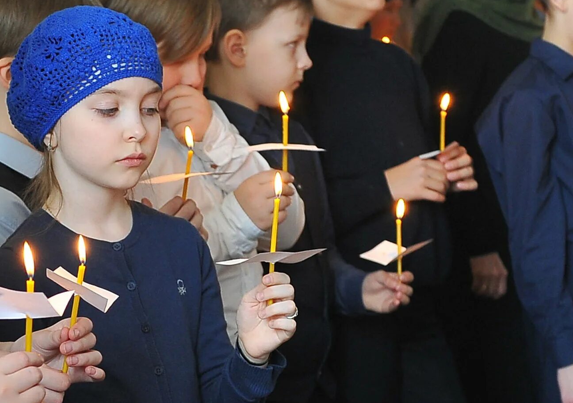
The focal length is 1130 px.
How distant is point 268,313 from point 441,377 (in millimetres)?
1416

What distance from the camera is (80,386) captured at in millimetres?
1899

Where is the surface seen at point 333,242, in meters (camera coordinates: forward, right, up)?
(2.99, 0.12, -0.11)

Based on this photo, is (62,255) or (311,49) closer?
(62,255)

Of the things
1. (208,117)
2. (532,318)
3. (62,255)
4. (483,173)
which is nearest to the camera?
(62,255)

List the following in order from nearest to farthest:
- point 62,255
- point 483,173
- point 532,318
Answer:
point 62,255
point 532,318
point 483,173

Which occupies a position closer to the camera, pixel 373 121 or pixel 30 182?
pixel 30 182

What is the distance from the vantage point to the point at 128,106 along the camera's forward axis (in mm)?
1938

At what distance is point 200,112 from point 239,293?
0.42 meters

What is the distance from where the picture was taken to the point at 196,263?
2.01 metres

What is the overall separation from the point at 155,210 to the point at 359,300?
3.09ft

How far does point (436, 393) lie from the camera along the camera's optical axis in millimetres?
3081

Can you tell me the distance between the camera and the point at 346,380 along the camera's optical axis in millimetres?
3011

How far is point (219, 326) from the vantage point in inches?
78.8

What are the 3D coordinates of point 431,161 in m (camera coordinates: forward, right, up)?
(2.93, 0.37, 0.10)

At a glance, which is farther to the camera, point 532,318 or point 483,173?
point 483,173

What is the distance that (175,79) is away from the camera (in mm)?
2525

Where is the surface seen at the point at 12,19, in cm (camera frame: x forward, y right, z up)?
(217, -53, 35)

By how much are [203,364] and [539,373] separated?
1.41 meters

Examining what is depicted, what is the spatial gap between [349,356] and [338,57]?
82cm

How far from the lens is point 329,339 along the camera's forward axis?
2797 mm

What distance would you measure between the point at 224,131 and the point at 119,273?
767mm

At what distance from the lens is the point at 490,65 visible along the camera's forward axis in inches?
147
